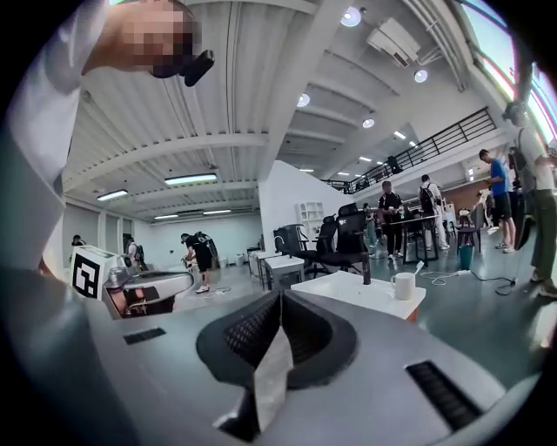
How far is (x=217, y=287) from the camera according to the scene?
307.6cm

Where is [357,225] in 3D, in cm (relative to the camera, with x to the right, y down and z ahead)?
(107.3, 0.2, 168.4)

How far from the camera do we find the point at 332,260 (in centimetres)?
161.8

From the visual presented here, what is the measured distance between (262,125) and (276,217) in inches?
95.59

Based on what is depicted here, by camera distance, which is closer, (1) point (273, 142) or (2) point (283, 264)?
(2) point (283, 264)

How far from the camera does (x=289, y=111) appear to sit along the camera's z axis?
4.552 feet

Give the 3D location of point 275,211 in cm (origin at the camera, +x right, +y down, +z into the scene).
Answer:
(-15.1, -40.5, 382.9)

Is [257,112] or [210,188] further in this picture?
[210,188]

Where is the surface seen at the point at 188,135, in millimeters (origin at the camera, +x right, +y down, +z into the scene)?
(-1529, -1488, 1658)

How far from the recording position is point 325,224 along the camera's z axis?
246.3 cm

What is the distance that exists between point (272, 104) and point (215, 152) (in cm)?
147.2

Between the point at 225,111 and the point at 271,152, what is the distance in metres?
1.04

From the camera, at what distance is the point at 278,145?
2.05m

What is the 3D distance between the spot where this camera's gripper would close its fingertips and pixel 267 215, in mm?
3386

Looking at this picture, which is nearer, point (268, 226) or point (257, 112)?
point (257, 112)

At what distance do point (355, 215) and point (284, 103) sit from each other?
1783 mm

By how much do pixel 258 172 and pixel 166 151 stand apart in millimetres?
2013

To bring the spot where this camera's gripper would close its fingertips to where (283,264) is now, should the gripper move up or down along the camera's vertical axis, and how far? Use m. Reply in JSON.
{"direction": "down", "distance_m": 0.432}

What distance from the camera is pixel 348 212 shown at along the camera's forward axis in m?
1.85

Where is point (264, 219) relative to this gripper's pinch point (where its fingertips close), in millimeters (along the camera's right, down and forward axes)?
(-425, -209, 3309)

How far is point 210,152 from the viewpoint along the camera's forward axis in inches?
75.48

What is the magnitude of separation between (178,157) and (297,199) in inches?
135.95

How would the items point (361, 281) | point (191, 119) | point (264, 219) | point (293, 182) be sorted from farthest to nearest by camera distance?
point (293, 182), point (264, 219), point (191, 119), point (361, 281)

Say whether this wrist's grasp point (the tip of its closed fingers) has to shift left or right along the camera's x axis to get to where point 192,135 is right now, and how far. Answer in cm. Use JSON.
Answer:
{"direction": "left", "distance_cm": 145.8}

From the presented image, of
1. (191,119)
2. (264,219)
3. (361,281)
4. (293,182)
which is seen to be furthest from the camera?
(293,182)

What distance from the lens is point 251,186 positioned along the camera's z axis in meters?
3.76

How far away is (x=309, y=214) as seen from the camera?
4.39m
